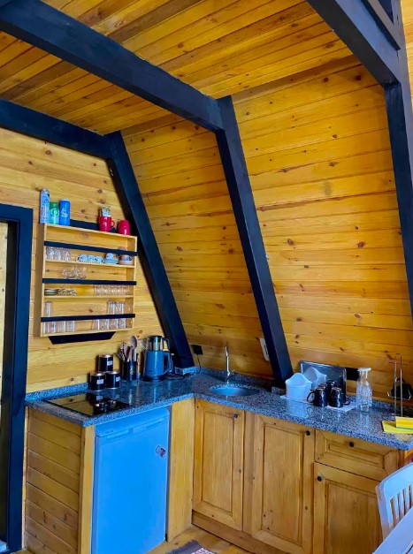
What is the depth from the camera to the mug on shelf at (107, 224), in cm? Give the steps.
Edge pixels: (106, 216), (106, 232)
Real size across the line of sight ≈ 11.0 cm
Size in pixels = 232 − 216 = 16 px
Focal length ≈ 420 px
Distance = focal length × real size / size in pixels = 420 × 11.0 / 16 = 288.8 cm
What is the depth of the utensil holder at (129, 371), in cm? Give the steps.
Edge pixels: (129, 360), (129, 381)
Real size across the line of sight ≈ 15.3 cm
Size in pixels = 381 − 360 = 21 px
Distance = focal length × real size / size in pixels = 420 × 15.3 / 21 = 306.0 cm
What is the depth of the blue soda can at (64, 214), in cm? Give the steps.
Edge pixels: (65, 199), (64, 226)
Real size across the line of sight ≈ 16.6 cm
Size in pixels = √((65 − 64)² + (226 − 199)²) = 27 px
Distance = focal length × real size / size in pixels = 420 × 16.6 / 27 = 258.2 cm
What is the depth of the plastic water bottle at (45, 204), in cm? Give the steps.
Edge pixels: (44, 188), (44, 224)
Real size across the line of sight ≈ 21.7 cm
Size in pixels = 224 − 188 = 36 px
Distance = focal length × real size / size in pixels = 420 × 21.7 / 36 = 253.2 cm
